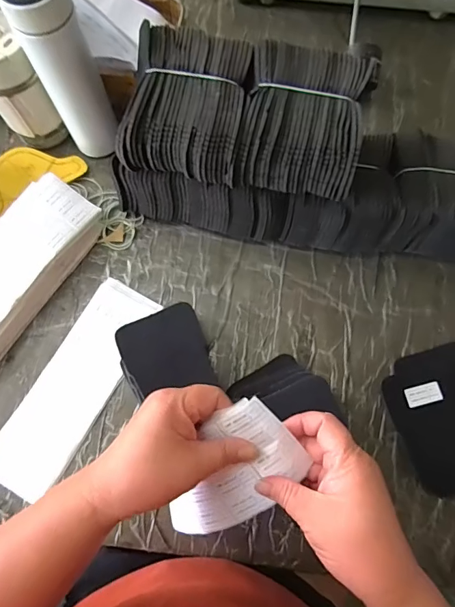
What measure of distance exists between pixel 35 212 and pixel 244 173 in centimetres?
27.0

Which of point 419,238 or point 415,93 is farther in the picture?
point 415,93

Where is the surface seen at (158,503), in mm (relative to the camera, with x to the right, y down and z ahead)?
(-48, 139, 290)

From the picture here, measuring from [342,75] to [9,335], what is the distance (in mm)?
471

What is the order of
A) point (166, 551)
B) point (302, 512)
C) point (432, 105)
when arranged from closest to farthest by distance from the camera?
point (302, 512) < point (166, 551) < point (432, 105)

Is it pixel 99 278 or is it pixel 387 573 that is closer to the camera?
pixel 387 573

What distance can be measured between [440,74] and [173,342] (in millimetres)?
548

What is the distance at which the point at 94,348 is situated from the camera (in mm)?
514

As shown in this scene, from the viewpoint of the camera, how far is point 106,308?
526 millimetres

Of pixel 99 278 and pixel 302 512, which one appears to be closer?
pixel 302 512

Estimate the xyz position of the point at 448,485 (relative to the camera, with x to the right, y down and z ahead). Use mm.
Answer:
(248, 205, 470)

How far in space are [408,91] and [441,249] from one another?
0.26m

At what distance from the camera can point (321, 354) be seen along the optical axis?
0.52 m

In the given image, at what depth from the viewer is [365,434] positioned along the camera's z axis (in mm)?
486

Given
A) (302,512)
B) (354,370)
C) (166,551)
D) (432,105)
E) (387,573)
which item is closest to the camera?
(387,573)

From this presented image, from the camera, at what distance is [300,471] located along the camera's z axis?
330mm

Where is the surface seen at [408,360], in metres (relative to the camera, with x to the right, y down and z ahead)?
(0.211, 0.067, 0.488)

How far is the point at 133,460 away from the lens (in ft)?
0.93

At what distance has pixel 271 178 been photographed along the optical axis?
422 mm

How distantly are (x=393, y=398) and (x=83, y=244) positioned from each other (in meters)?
0.42

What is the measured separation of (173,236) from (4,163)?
0.834 feet

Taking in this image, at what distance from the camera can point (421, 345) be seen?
514 mm

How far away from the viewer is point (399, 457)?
478 millimetres
